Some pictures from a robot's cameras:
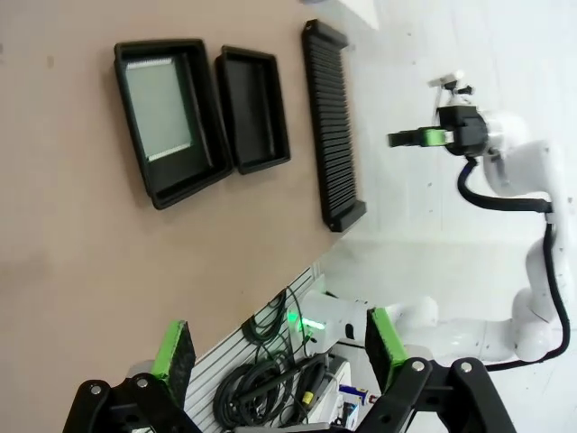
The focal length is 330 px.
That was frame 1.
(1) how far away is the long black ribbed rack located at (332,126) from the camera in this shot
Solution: 28.4in
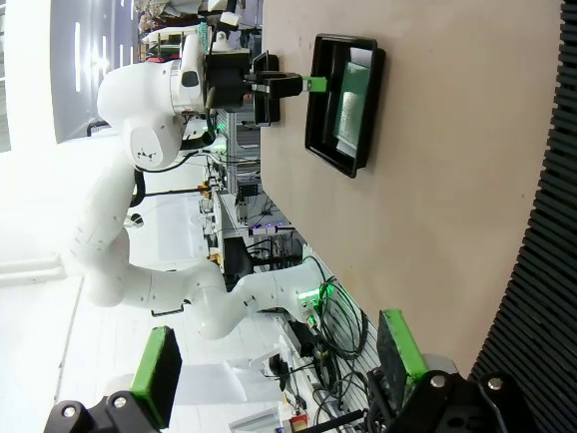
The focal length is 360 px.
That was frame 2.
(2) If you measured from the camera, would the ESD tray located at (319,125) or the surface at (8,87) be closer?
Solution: the ESD tray located at (319,125)
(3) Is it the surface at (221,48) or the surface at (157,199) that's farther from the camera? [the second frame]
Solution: the surface at (157,199)
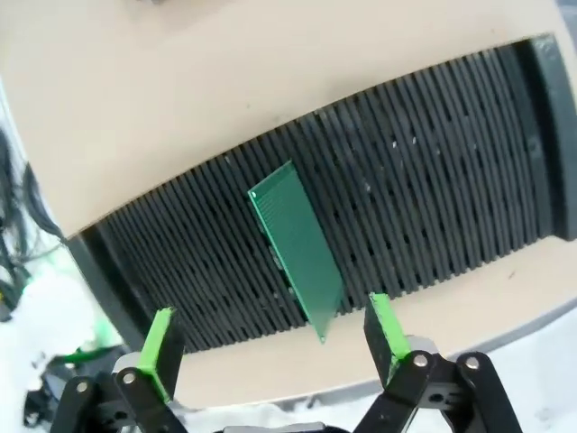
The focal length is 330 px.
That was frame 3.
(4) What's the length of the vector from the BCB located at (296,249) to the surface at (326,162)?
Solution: 2.9in
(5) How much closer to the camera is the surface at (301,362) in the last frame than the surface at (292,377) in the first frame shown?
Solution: 22.1in
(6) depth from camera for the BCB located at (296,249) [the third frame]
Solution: 8.6in
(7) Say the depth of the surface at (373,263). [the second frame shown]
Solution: 20.3in
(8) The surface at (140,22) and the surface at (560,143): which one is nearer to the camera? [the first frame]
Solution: the surface at (140,22)
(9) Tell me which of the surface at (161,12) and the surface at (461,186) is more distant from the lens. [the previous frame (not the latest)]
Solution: the surface at (161,12)
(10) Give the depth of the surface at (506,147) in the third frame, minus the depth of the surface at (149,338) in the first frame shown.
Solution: -5.2in
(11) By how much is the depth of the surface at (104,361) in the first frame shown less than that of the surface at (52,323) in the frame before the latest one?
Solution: 119.0in
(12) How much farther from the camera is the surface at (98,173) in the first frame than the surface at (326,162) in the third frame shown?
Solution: 2.0in
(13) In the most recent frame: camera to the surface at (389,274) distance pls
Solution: 10.8in
